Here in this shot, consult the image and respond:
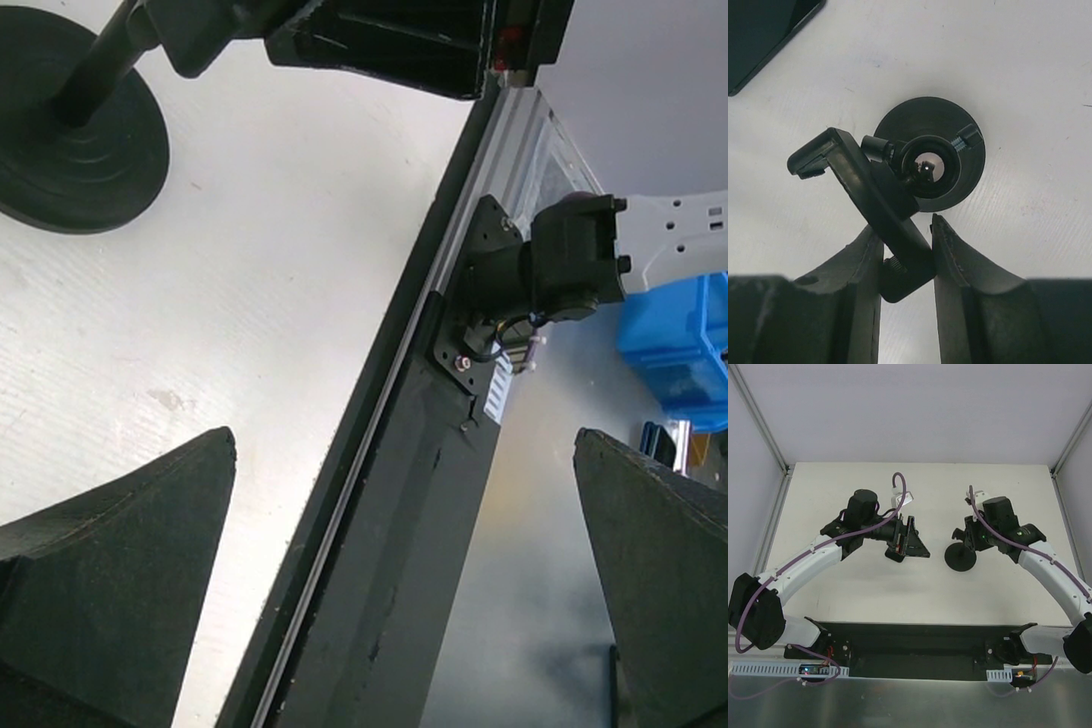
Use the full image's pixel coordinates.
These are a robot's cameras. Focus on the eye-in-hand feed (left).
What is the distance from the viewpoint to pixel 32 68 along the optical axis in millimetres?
304

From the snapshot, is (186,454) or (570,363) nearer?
(186,454)

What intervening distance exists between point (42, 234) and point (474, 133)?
42.9 cm

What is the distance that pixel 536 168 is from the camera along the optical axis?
26.09 inches

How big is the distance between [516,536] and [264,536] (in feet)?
0.907

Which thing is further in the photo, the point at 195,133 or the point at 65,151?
the point at 195,133

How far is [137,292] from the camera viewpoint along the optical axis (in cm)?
33.6

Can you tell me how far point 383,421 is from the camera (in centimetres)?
45.2

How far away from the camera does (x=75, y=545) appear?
0.083 meters

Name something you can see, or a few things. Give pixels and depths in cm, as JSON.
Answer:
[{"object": "blue bin", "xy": [680, 349], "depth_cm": 69.4}, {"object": "black rail", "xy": [377, 531], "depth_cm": 42.8}]

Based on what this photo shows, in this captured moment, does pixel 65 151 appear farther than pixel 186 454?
Yes

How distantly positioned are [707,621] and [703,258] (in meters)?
0.385

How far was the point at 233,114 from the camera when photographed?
39.4 cm

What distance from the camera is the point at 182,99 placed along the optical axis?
0.370m

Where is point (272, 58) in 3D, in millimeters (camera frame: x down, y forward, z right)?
(-111, 220, -33)

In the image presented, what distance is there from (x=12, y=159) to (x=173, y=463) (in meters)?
0.245

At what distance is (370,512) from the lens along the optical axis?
1.398 ft

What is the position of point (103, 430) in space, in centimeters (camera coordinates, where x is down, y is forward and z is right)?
(3.4, 31.4, -13.3)
